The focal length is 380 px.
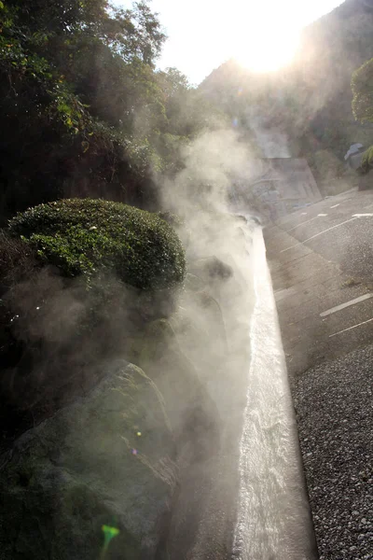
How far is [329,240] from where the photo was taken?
31.6 feet

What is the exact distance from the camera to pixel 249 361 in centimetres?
476

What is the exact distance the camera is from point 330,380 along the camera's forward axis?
3.60m

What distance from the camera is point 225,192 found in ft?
66.2

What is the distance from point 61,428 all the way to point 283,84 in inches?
2168

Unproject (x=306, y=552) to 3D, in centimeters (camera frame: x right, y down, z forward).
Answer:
(69, 156, 218)

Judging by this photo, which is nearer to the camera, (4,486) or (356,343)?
(4,486)

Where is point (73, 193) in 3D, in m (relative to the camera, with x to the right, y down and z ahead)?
(-2.01, -1.53, 6.77)

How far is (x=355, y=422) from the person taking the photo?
2877mm

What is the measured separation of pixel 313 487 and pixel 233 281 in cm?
521

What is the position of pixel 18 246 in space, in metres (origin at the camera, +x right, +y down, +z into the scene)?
(-1.43, -0.28, 3.24)

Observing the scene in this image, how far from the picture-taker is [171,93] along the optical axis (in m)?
17.6

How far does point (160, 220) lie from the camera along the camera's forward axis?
5.49 metres

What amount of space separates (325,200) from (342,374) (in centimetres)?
2178

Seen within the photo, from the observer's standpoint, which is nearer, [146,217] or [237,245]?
[146,217]

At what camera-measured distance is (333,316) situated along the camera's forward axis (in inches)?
195

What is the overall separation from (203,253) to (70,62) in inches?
203

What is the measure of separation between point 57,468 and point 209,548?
1088mm

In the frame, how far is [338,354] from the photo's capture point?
3.97 m

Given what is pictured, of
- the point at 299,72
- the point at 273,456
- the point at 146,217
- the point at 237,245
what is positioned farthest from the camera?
the point at 299,72

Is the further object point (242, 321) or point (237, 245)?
point (237, 245)

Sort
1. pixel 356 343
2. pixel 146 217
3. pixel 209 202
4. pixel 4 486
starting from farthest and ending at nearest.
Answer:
pixel 209 202 > pixel 146 217 > pixel 356 343 > pixel 4 486

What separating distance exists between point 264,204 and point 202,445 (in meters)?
28.8
